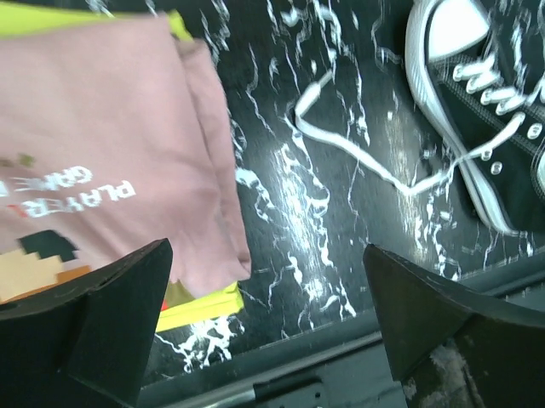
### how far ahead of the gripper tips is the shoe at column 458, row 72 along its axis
~19.7 centimetres

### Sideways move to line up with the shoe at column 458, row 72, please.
right 16.3 centimetres

